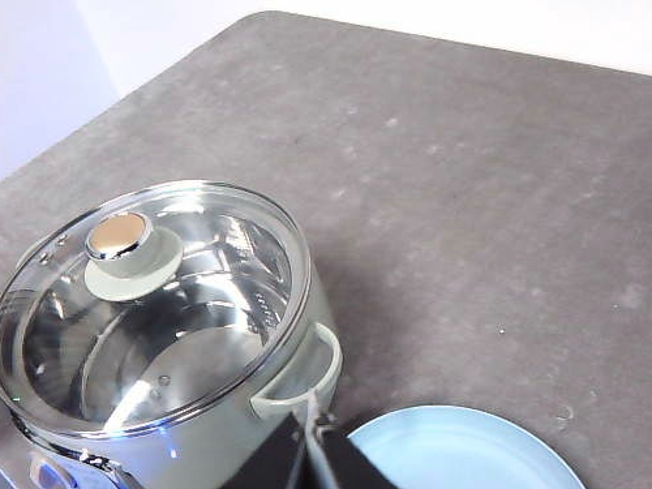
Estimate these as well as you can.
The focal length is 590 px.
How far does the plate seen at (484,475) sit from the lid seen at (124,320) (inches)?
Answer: 12.7 inches
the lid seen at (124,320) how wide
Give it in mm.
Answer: 233 millimeters
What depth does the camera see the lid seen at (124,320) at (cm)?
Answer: 51.6 centimeters
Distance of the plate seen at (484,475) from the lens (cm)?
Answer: 42.7 centimeters
